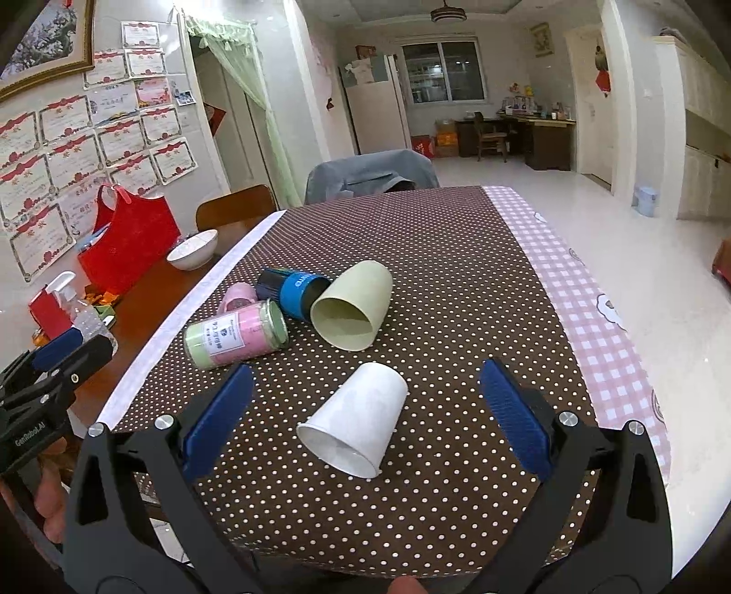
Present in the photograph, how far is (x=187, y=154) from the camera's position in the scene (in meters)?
1.183

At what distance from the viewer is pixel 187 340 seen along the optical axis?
30.8 centimetres

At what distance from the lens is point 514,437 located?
0.246ft

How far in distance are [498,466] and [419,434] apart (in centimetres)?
7.9

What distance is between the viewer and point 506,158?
3.588m

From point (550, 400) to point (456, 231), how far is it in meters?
0.378

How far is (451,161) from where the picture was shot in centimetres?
394.4

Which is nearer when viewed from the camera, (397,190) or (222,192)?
(397,190)

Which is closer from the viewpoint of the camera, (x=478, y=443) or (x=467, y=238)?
(x=478, y=443)

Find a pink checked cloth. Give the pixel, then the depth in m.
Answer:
(589,320), 0.274 m

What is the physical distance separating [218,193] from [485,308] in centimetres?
163.5

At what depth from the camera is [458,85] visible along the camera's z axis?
374.2cm

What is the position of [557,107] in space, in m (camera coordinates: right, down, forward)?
(2.765, -2.558, 2.797)

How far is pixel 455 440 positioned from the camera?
8.35 inches

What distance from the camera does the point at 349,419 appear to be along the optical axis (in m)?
0.188

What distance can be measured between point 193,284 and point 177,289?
0.055 metres

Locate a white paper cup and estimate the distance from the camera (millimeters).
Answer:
(359, 423), 187 millimeters

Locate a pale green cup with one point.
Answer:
(354, 305)

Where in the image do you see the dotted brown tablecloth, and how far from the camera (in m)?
[434,256], 0.467 m

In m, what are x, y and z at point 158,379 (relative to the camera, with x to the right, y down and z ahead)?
(-0.323, 0.149, 0.333)

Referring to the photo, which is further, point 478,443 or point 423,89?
point 423,89
